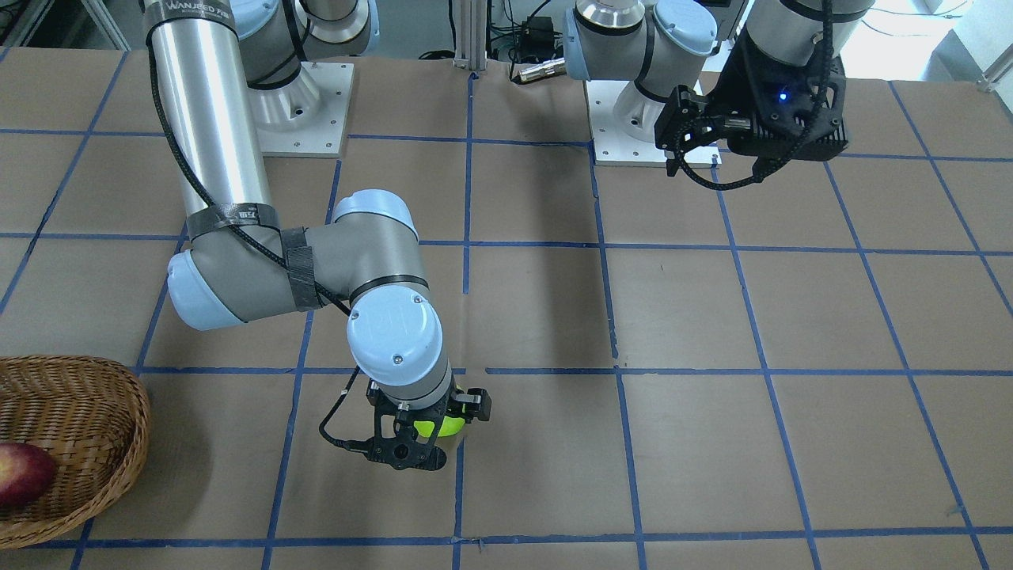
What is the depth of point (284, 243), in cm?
50.3
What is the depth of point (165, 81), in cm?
50.6
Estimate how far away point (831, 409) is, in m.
0.853
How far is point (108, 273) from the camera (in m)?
0.909
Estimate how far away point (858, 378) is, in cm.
87.6
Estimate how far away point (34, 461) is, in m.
0.698
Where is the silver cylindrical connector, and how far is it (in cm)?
(548, 68), 117.3 cm
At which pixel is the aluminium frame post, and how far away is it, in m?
(470, 16), 1.089 m
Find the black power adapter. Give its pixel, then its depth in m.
(538, 32), 2.229 m
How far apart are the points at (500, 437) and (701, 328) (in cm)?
37.8
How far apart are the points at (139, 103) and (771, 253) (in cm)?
124.7
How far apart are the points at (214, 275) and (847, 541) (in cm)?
85.1
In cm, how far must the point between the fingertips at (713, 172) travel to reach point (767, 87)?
16.7
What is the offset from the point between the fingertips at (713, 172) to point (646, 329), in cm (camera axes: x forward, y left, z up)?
31.8, -0.9, -18.9
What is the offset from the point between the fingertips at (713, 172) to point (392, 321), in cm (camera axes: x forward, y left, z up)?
-12.8, 31.3, -15.0
